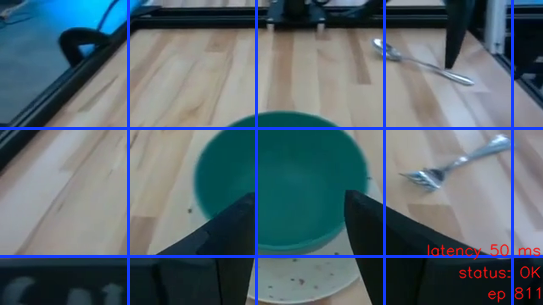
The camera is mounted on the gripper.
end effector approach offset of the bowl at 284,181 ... 17.8 cm
